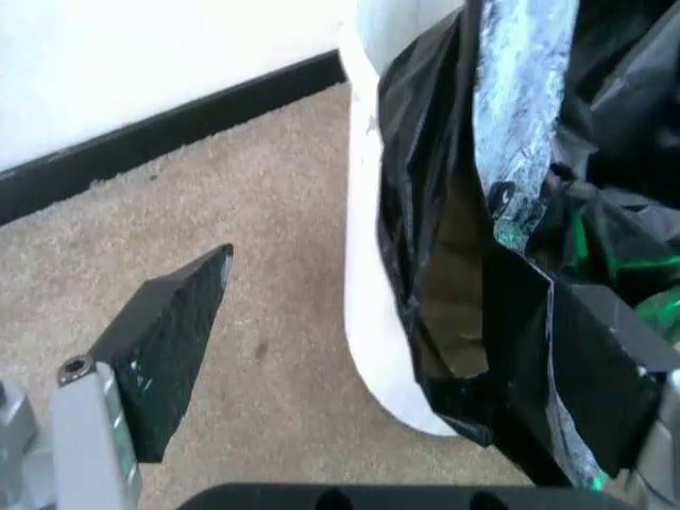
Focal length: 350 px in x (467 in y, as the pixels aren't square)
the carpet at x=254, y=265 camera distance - 45.6 centimeters
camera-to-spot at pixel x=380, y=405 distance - 37.5 centimeters
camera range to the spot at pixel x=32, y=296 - 40.6 centimeters
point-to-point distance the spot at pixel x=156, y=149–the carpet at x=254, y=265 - 22.5 centimeters
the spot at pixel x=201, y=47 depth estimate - 49.6 centimeters
